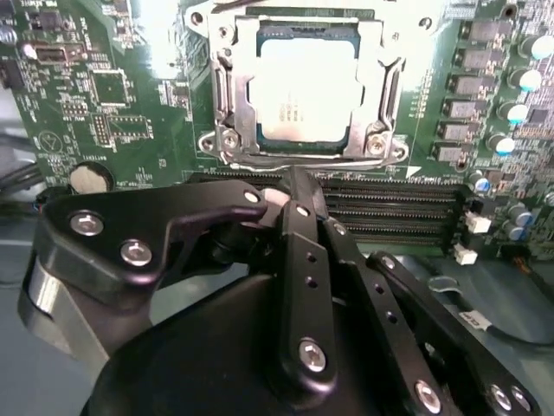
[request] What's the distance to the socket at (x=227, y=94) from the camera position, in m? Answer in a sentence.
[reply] The range from the camera to the socket at (x=227, y=94) is 0.156 meters.
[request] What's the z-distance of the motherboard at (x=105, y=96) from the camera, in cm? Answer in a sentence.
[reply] The motherboard at (x=105, y=96) sits 16.6 centimeters from the camera.
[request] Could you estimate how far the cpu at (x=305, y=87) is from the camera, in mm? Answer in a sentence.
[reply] In this image, the depth of the cpu at (x=305, y=87) is roughly 150 millimeters.
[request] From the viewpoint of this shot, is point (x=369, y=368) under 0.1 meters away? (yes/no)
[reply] yes
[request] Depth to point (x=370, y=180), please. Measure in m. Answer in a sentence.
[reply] Point (x=370, y=180) sits 0.178 meters from the camera.
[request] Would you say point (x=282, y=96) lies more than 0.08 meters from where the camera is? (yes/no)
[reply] yes
